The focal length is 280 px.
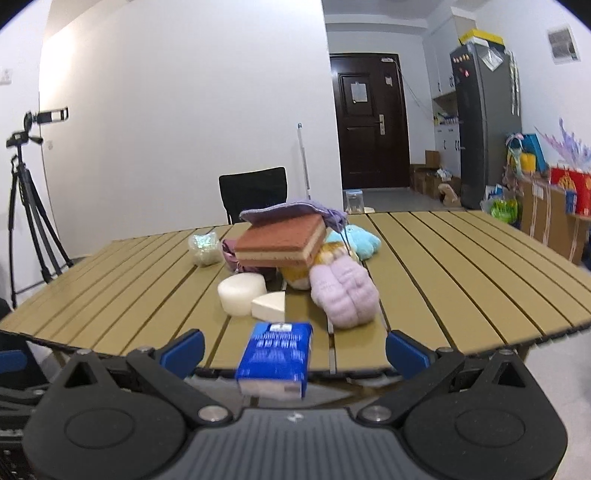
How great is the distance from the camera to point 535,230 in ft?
4.60

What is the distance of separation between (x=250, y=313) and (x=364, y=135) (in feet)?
13.02

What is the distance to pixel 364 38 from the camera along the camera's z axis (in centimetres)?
330.0

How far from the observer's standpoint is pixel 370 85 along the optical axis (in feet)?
11.61

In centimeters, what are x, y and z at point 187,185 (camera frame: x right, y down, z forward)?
(-77.7, -40.3, 188.8)

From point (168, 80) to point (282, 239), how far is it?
6.600ft

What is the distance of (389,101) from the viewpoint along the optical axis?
11.749 feet

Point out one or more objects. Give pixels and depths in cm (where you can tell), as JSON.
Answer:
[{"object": "crumpled clear wrapper", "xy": [204, 249]}, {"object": "white foam disc", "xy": [241, 294], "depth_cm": 31.1}, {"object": "brown sponge", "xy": [281, 245], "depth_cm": 30.2}, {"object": "white wedge", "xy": [269, 306], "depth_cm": 28.9}, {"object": "blue tissue pack", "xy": [275, 357], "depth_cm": 20.2}]

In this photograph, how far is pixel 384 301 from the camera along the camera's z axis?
311mm

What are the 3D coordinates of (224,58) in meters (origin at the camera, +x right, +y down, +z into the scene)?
(-0.488, -1.281, 1.597)

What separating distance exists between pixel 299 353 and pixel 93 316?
0.35 metres

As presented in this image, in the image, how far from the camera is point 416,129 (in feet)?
12.02

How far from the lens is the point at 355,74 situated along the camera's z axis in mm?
3516

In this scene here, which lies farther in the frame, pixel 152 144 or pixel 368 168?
pixel 368 168

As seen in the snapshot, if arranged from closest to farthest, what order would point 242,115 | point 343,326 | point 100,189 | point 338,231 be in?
point 343,326, point 338,231, point 242,115, point 100,189

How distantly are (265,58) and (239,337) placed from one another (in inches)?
74.36

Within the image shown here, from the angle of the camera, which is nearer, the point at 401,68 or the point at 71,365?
the point at 71,365

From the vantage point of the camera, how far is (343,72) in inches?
138.79
